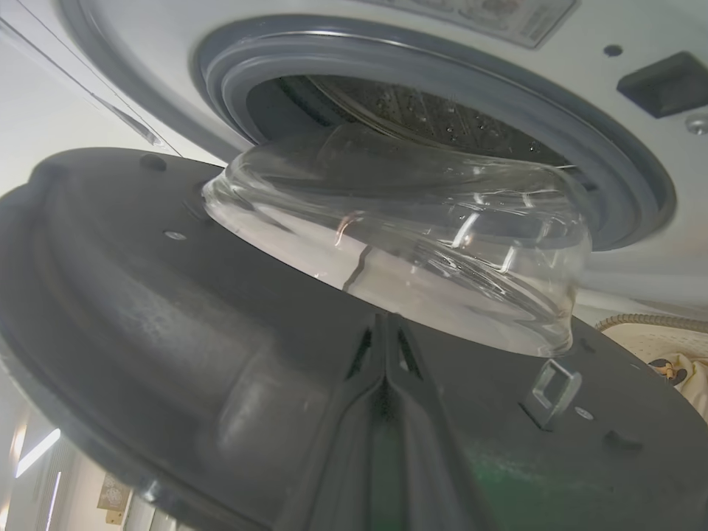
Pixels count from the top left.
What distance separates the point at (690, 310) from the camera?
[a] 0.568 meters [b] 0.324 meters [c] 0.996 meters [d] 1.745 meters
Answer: b
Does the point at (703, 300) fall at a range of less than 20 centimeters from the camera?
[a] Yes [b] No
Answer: b
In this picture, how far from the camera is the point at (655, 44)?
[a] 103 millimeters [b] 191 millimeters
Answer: a
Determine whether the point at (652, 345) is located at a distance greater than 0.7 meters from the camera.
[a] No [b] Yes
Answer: a
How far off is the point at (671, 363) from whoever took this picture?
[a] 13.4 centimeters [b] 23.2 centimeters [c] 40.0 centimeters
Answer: c
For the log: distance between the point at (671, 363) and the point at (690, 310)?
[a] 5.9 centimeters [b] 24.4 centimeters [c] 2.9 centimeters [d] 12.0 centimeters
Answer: d
